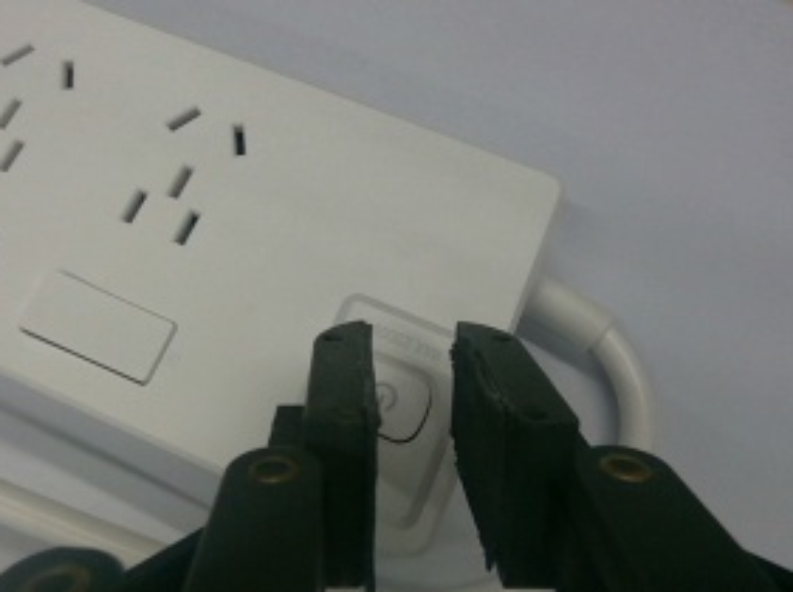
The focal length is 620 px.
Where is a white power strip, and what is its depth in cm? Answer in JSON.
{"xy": [77, 210], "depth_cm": 12.9}
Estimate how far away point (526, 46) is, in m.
0.169
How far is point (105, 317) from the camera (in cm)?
12.2
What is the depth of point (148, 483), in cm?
13.7
